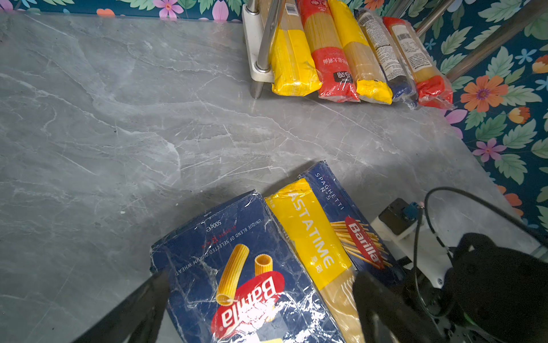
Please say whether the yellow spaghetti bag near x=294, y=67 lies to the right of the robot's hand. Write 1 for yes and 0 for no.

1

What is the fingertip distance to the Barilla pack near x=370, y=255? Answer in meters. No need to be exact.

Around 0.26 m, I'd say.

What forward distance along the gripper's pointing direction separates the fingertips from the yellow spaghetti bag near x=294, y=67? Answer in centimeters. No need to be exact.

About 30 cm, forward only.

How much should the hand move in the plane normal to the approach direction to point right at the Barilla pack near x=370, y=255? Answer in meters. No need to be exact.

Shift 0.16 m to the right and 0.15 m down.

